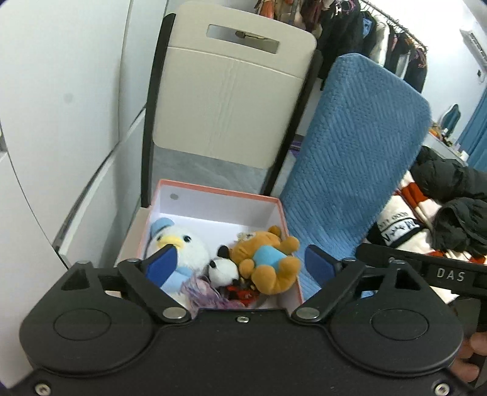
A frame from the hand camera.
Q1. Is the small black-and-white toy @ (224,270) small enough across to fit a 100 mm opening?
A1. yes

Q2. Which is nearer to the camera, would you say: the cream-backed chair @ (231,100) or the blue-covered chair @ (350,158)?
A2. the cream-backed chair

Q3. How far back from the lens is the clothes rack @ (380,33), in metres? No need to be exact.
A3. 0.97 m

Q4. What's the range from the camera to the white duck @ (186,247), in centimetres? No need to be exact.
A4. 44 cm

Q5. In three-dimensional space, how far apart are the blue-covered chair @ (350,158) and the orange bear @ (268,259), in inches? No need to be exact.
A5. 13 in

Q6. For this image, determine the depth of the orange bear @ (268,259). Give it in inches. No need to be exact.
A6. 17 in

